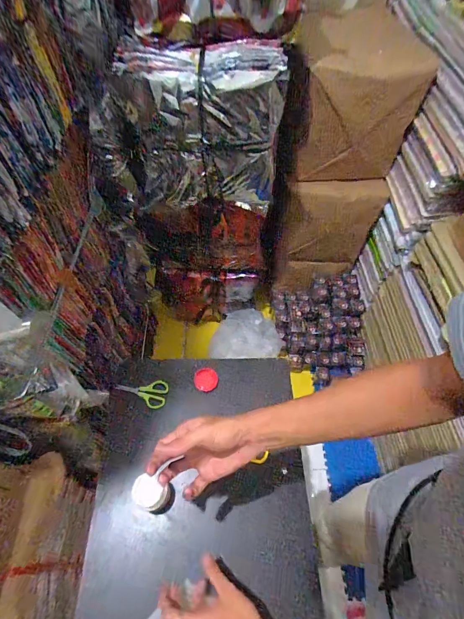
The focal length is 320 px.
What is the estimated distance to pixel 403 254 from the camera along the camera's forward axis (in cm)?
113.3

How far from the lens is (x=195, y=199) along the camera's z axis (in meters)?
0.999

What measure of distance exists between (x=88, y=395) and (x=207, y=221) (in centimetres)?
66.4

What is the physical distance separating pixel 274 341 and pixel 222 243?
512 mm

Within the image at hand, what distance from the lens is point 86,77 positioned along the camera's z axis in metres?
0.734

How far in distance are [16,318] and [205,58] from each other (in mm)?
712

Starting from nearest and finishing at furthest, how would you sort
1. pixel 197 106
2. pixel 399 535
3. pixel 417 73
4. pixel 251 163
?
pixel 399 535, pixel 197 106, pixel 251 163, pixel 417 73

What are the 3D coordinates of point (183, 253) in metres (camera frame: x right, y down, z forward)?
(-0.188, -0.217, 1.248)

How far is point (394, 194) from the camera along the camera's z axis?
45.46 inches

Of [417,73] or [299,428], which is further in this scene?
[417,73]

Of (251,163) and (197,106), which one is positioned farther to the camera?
(251,163)

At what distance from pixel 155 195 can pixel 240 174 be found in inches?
11.37

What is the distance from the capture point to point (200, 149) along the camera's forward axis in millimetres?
823

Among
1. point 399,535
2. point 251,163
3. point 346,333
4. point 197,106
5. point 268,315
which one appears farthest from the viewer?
point 268,315

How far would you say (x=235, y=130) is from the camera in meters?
0.773

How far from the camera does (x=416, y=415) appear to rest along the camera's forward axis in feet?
1.306

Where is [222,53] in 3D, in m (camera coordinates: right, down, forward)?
(-0.020, -0.557, 0.706)

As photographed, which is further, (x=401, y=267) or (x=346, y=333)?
(x=346, y=333)

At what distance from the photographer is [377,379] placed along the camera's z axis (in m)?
0.418

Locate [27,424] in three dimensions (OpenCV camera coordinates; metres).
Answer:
(-0.402, 0.226, 0.637)

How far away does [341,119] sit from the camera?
1.022 metres

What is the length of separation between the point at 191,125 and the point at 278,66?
8.83 inches

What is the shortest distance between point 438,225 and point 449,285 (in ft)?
0.711
